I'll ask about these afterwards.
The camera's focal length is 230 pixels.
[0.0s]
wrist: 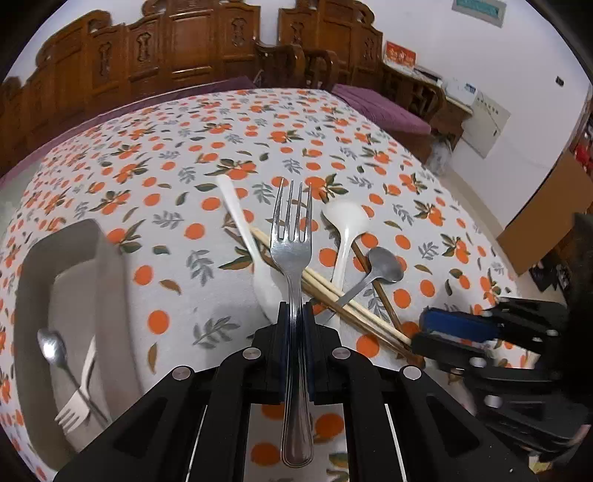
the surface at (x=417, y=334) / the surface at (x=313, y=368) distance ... 85 mm
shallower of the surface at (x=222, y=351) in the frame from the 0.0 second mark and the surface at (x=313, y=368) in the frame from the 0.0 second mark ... The surface at (x=313, y=368) in the frame from the 0.0 second mark
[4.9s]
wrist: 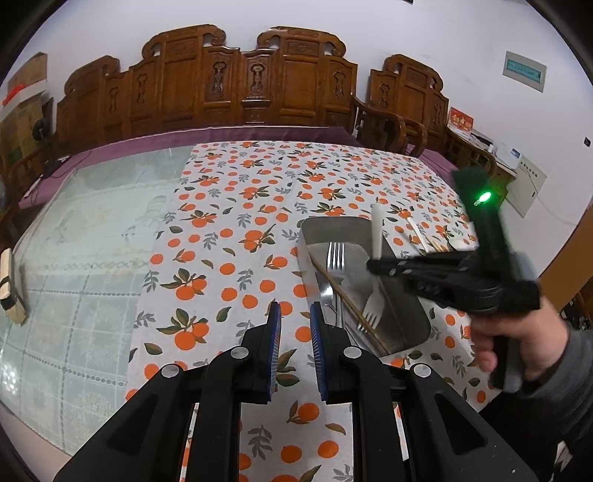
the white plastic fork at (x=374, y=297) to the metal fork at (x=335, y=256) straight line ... 87 mm
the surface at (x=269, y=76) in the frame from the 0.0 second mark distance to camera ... 723 mm
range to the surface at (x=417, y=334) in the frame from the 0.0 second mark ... 122 mm
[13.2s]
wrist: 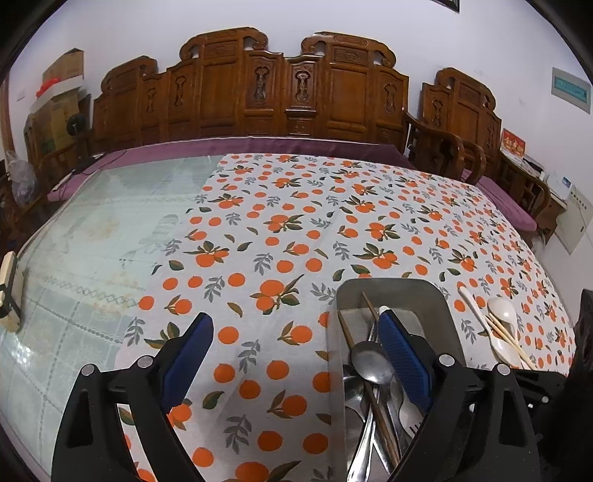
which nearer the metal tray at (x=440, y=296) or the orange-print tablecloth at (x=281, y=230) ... The metal tray
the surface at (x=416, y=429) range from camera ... 146 mm
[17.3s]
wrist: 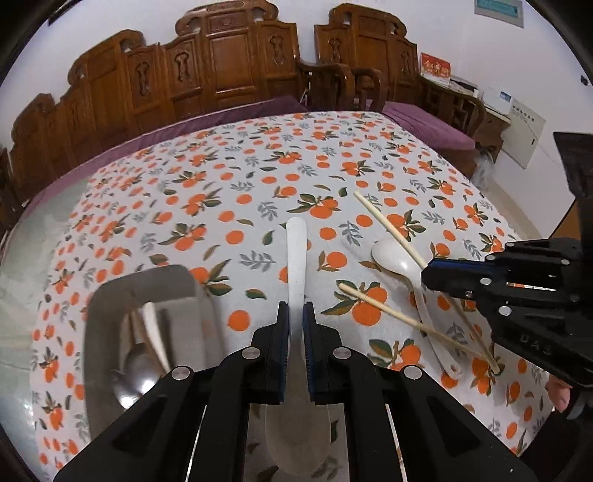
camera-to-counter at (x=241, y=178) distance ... 334 mm
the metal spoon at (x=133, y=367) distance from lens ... 157 mm
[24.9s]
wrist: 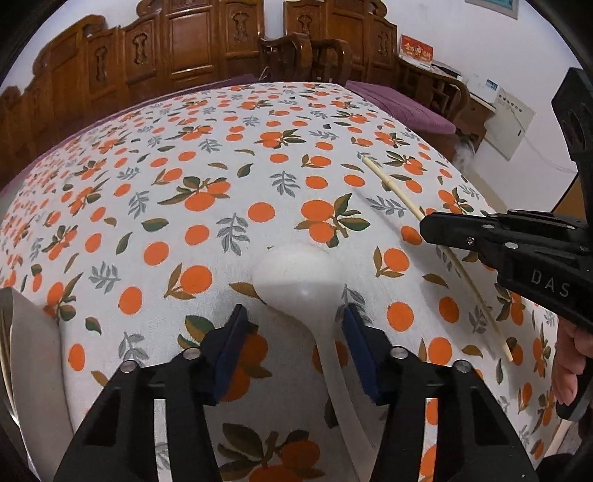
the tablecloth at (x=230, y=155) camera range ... 221 mm
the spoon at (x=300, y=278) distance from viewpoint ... 124 mm
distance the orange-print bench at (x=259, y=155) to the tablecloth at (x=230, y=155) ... 32 mm
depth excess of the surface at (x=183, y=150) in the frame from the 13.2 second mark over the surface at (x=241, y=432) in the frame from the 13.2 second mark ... 790 mm
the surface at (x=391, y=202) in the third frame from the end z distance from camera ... 434 mm
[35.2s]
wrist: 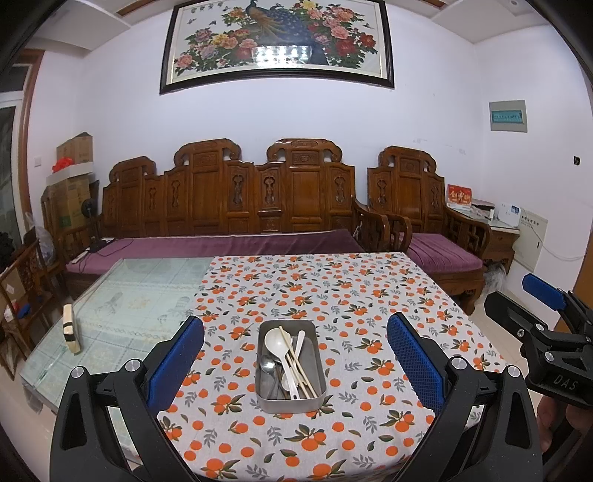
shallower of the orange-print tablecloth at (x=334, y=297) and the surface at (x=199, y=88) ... The orange-print tablecloth at (x=334, y=297)
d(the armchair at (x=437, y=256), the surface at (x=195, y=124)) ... 1844 mm
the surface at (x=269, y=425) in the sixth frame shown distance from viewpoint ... 308 mm
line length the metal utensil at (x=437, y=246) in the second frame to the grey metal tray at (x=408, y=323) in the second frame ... 221 mm
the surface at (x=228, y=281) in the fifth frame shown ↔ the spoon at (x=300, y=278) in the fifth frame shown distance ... 48 mm
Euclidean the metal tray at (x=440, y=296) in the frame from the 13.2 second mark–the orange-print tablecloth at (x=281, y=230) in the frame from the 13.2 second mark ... 239 mm
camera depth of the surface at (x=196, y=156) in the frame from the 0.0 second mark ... 283 mm
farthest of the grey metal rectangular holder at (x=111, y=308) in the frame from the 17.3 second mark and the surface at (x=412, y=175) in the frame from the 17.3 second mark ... The surface at (x=412, y=175) in the frame from the 17.3 second mark
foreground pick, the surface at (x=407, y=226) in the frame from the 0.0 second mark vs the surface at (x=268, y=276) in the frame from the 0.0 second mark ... The surface at (x=268, y=276) in the frame from the 0.0 second mark
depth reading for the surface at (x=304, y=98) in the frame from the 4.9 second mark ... 1107 mm
